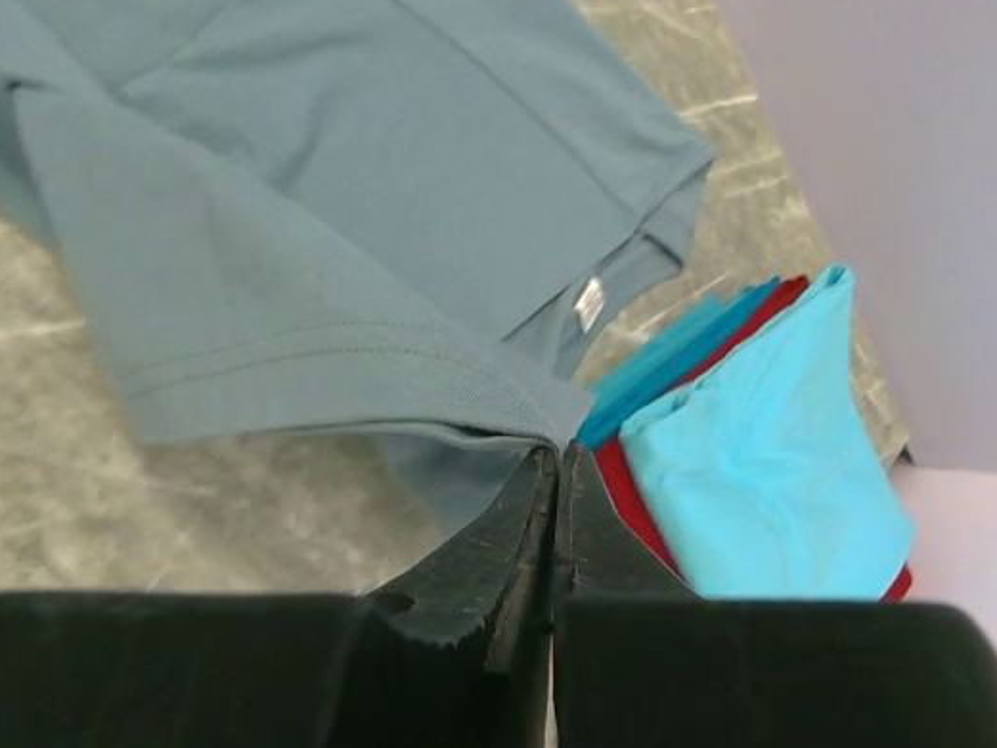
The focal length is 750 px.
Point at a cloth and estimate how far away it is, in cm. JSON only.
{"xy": [332, 159], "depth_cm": 35.6}
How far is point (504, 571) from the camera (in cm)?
8.5
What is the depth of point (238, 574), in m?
0.34
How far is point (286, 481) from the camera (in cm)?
34.6
